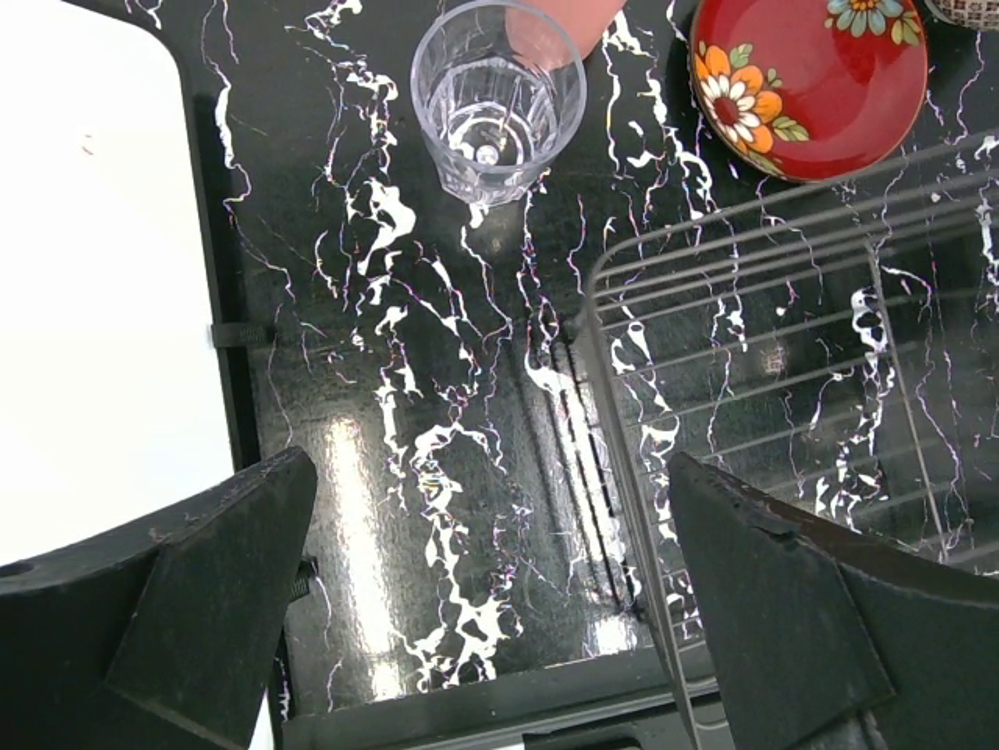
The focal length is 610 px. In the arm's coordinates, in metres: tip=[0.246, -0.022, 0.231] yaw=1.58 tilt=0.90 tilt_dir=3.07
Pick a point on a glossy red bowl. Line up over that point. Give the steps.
Glossy red bowl: pixel (809, 85)
Spot straight below the gripper: (460, 424)
Gap right in the image ~ 0.222 m
Gap up in the image ~ 0.222 m
Image right, in the arm's axes = (cos(yaw), sin(yaw)) = (cos(1.58), sin(1.58)) = (-0.009, 1.000)
Image up, in the arm's axes = (-sin(yaw), cos(yaw)) = (-1.000, -0.009)
Move = gap right * image right + gap up * image up = 0.222 * (-0.009, 1.000) + 0.222 * (-1.000, -0.009) = (-0.224, 0.220) m
Target = tip + move = (0.246, -0.022) + (-0.224, 0.220) = (0.022, 0.198) m
Length of the move = sqrt((-0.224)**2 + 0.220**2) = 0.314 m
Lined up to begin with (within 0.02 m)? 0.314 >= 0.02, so no
